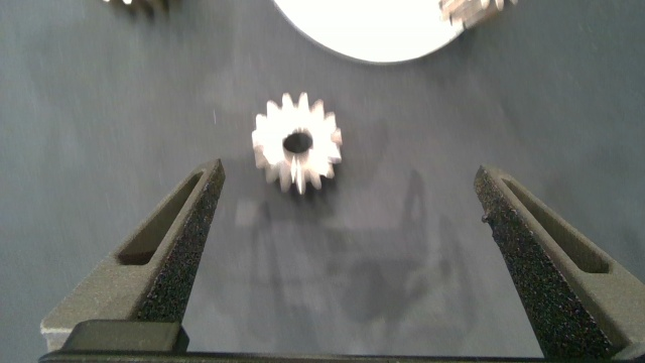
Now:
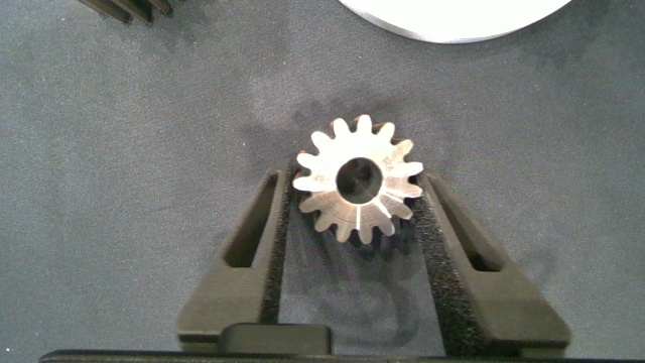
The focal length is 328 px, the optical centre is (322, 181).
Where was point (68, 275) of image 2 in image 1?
[55, 214]
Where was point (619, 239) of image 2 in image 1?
[482, 212]
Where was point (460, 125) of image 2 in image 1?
[373, 120]
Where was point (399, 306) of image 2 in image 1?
[325, 254]
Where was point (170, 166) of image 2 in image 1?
[154, 131]
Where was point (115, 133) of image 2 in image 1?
[112, 101]
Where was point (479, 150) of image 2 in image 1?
[387, 139]
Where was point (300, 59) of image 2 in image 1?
[262, 62]
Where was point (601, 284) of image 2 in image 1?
[471, 245]
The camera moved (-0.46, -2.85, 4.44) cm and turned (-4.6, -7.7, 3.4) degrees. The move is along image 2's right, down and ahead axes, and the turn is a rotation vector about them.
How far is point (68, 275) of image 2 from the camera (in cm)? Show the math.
In image 1: (55, 214)
Lens distortion: small
Without the rotation = (55, 214) rotated by (4.6, 7.7, -3.4) degrees = (124, 199)
Shift in y = 199 - 275 = -76 px
Pixels from centre = 199 - 181 = 18 px
Depth = (focal length * move down - pixels from centre * move ahead) / shift = (328 * (-2.85) - 18 * 4.44) / (-76) = (-934.8 - 79.92) / (-76) = -1014.72 / (-76) = 13.4 cm
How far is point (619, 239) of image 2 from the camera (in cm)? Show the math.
In image 1: (482, 212)
Lens distortion: small
Without the rotation = (482, 212) rotated by (4.6, 7.7, -3.4) degrees = (541, 175)
Shift in x = 541 - 619 = -78 px
Pixels from centre = 541 - 322 = 219 px
Depth = (focal length * move right - pixels from centre * move ahead) / shift = (328 * (-0.46) - 219 * 4.44) / (-78) = (-150.88 - 972.36) / (-78) = -1123.24 / (-78) = 14.4 cm
